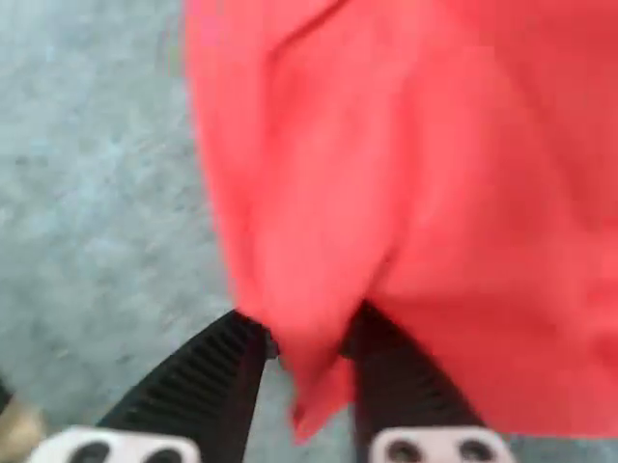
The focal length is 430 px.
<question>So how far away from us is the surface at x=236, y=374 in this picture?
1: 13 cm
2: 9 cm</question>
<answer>2</answer>
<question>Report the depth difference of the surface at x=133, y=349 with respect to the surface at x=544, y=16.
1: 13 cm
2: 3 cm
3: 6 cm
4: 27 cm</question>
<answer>2</answer>
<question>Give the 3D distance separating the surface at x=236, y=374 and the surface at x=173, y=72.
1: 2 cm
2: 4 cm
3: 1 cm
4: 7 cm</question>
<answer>4</answer>
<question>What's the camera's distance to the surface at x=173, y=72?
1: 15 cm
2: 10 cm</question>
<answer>2</answer>
